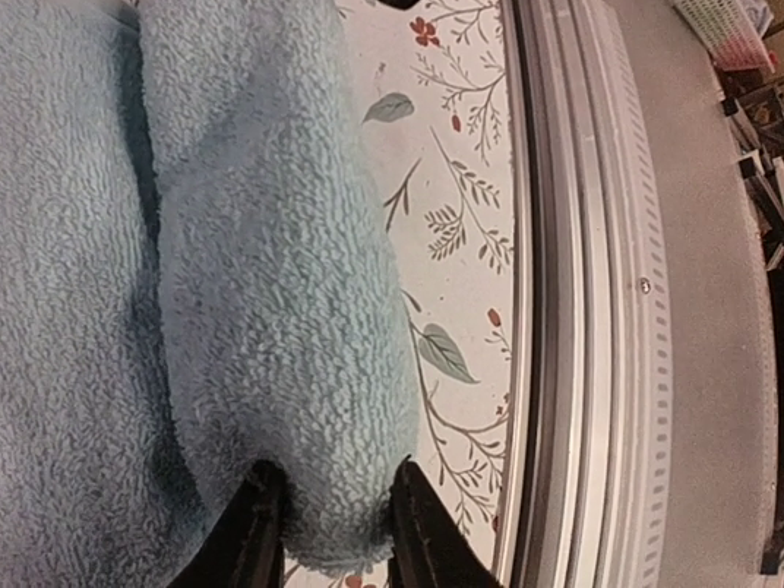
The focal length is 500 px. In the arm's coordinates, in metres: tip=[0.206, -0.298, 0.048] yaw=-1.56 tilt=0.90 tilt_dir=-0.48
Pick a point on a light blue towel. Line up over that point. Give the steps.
Light blue towel: pixel (32, 457)
Going straight down, the gripper lands at: (337, 481)
Gap right in the picture ≈ -0.060 m
Gap up in the picture ≈ 0.001 m
Picture right, in the arm's axes = (cos(yaw), sin(yaw)) = (cos(-1.56), sin(-1.56)) = (0.011, -1.000)
Picture up, in the arm's axes = (-sin(yaw), cos(yaw)) = (1.000, 0.011)
Move = gap right · picture right + gap up · picture up = -0.060 · (0.011, -1.000) + 0.001 · (1.000, 0.011) = (0.000, 0.060) m
Target = tip + move = (0.206, -0.298) + (0.000, 0.060) = (0.206, -0.238) m
Distance to move = √(0.000² + 0.060²) = 0.060 m
Lined up already (within 0.02 m)? 0.060 ≥ 0.02, so no
